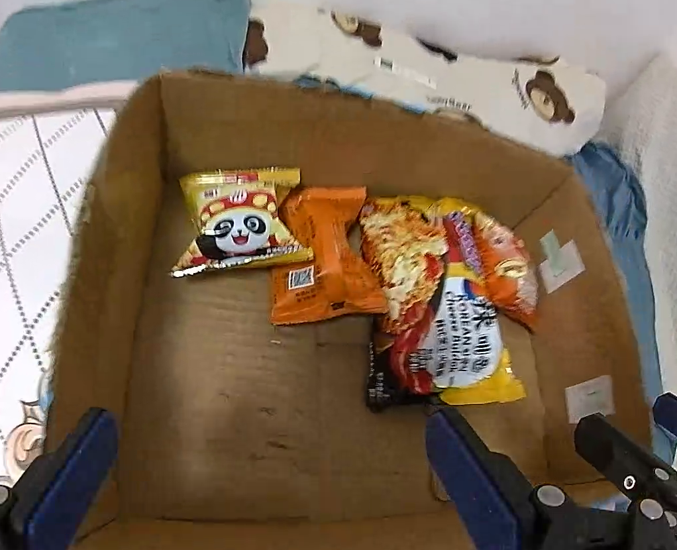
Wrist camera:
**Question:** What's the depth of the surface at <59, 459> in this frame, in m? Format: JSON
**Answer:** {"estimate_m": 0.069}

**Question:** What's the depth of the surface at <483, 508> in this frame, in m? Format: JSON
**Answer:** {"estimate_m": 0.077}

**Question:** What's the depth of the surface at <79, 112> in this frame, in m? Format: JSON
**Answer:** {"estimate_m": 0.281}

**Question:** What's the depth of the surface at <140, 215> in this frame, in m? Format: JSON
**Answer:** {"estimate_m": 0.223}

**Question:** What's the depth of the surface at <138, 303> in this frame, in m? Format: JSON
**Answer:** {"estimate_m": 0.231}

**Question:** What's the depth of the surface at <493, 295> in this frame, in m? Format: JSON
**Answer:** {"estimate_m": 0.288}

